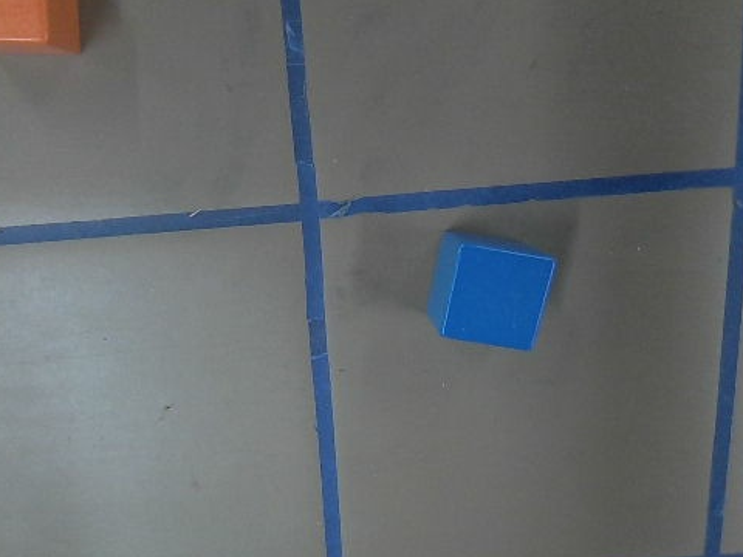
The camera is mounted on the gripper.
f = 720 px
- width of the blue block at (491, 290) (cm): 5.8
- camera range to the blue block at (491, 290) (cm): 35.7
